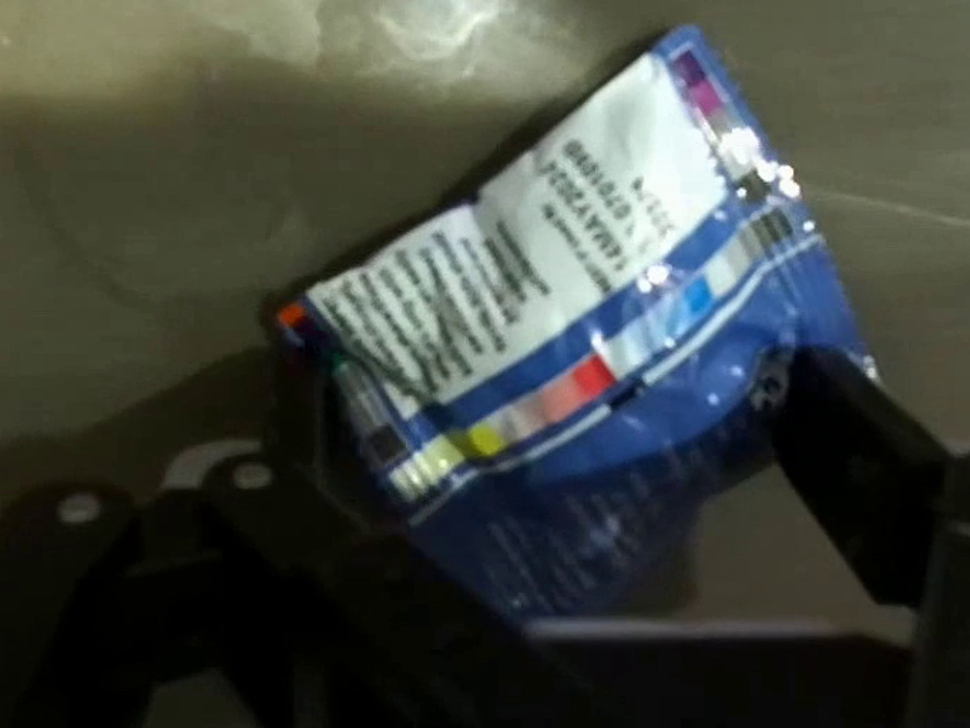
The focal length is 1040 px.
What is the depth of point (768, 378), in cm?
15.8
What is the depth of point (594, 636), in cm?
9.7
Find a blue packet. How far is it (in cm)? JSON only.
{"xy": [554, 344], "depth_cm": 15.6}
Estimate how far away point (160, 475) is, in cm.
17.7
